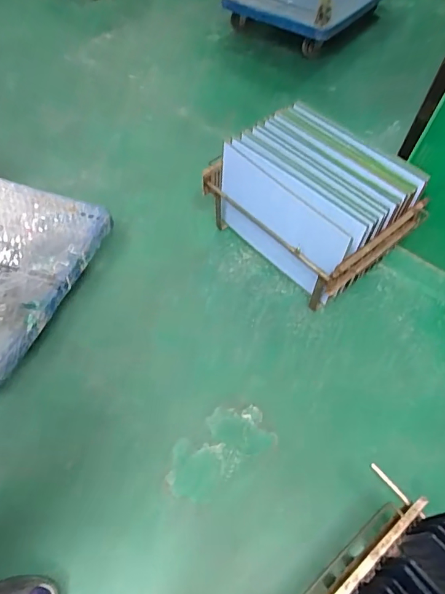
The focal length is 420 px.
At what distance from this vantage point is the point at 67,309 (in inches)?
50.43

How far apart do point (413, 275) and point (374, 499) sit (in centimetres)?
67.6

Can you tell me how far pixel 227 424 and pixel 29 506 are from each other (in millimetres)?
500

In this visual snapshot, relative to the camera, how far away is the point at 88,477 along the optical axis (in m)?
1.019

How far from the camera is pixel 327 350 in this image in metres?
1.172

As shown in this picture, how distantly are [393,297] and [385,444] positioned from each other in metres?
0.458

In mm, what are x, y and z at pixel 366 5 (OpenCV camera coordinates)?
(671, -1358, 1967)

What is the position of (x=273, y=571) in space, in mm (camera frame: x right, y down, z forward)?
(105, 569, 875)

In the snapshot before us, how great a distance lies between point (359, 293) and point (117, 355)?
2.480 feet

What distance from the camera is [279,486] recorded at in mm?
990

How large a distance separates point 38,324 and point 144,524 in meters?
0.528

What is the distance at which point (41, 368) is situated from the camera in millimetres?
1153

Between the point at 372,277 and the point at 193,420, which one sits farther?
the point at 372,277

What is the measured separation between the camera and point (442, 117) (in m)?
1.845

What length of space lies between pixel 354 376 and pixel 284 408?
0.211 m

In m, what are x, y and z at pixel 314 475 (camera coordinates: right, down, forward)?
(0.218, 0.422, 1.002)

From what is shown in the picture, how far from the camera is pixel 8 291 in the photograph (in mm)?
1069

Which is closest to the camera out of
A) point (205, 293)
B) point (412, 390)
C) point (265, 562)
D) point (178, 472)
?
point (265, 562)

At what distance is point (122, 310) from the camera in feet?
4.257

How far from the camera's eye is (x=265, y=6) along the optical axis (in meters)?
1.854

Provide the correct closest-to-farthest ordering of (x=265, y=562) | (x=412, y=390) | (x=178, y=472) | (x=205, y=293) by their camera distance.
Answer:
(x=265, y=562) → (x=178, y=472) → (x=412, y=390) → (x=205, y=293)

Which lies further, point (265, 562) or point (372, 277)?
point (372, 277)

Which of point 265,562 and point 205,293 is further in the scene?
point 205,293
